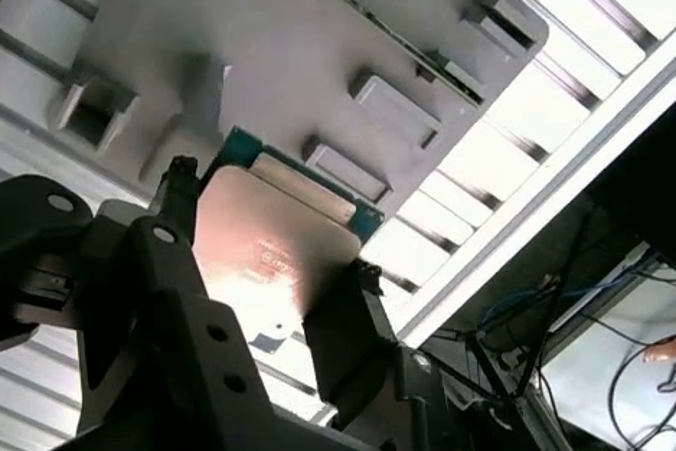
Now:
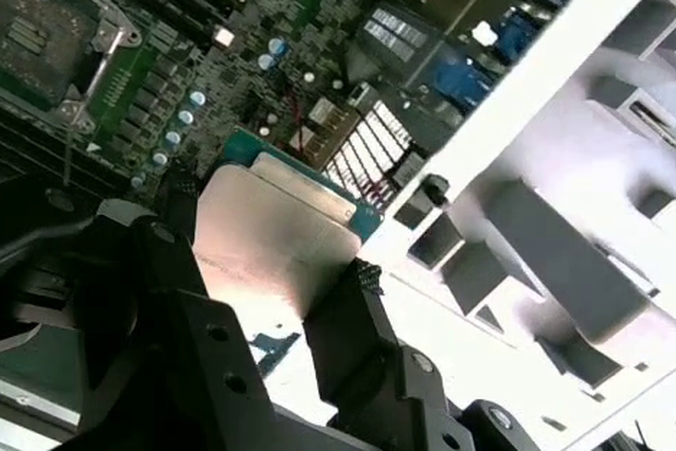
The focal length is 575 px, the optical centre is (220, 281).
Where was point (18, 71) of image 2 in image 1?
out of view
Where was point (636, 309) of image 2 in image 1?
[169, 134]
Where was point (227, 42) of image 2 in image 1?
out of view
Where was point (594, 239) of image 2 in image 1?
[311, 129]
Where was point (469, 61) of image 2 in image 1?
out of view
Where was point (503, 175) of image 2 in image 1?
[188, 49]
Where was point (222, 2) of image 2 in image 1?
out of view
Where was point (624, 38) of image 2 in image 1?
out of view
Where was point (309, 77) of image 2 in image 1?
out of view
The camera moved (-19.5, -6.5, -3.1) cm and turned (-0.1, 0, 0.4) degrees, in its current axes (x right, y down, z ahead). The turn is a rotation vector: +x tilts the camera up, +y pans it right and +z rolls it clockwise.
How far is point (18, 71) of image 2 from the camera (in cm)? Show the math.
In image 1: out of view, so can't triangulate
Depth ≈ 30.5 cm
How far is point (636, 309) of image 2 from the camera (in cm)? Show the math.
In image 1: (169, 134)
Lens distortion: small
With the camera's turn undone = (169, 134) rotated by (0.1, 0, -0.4) degrees = (168, 133)
Disparity in x = 168 - 636 = -468 px
Pixels from centre = 168 - 220 = -52 px
Depth = (focal length × move right - pixels from centre × move ahead) / disparity = (575 × (-19.5) - (-52) × (-3.1)) / (-468) = (-11212.5 - 161.2) / (-468) = -11373.7 / (-468) = 24.3 cm
